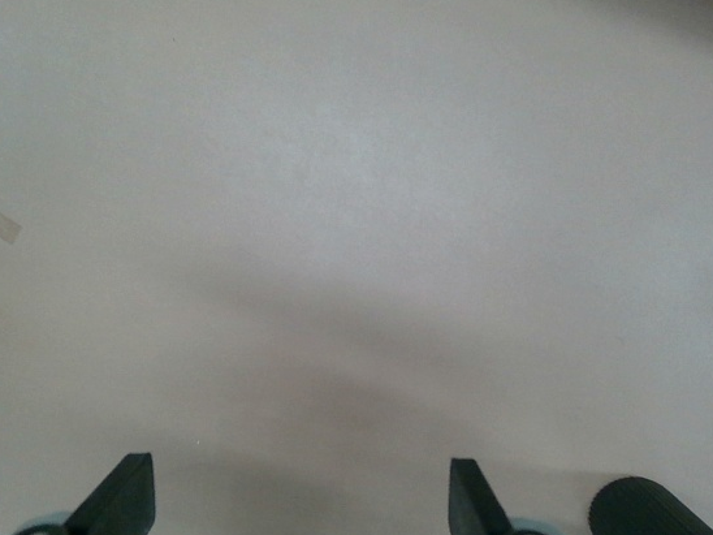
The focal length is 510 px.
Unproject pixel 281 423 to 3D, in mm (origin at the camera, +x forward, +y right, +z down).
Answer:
(533, -80, 168)

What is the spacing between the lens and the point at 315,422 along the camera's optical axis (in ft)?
1.751

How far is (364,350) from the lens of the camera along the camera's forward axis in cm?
52.8

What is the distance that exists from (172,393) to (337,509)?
22.0 cm

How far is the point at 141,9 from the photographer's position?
494mm

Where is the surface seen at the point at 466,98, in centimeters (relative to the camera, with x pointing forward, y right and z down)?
(50.9, 10.9, -16.8)

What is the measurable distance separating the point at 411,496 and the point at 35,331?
1.451 ft

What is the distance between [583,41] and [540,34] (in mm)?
43

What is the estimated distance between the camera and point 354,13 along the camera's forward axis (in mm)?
499

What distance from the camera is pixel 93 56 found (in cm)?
49.7

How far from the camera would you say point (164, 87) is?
50.1 centimetres

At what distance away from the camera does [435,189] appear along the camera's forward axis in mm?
516

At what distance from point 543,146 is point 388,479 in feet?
1.263

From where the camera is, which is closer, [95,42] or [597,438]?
[95,42]

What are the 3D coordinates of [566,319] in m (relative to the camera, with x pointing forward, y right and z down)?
(0.531, 0.219, 0.055)

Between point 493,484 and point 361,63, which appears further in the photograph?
point 493,484

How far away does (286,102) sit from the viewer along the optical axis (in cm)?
50.5

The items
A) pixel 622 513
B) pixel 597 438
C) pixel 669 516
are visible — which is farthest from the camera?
pixel 597 438

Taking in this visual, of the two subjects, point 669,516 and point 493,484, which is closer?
point 669,516

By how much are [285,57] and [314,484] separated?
447mm

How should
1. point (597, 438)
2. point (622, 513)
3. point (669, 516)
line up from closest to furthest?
point (669, 516) < point (622, 513) < point (597, 438)

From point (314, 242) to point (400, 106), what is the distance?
161 millimetres

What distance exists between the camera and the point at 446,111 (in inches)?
20.06
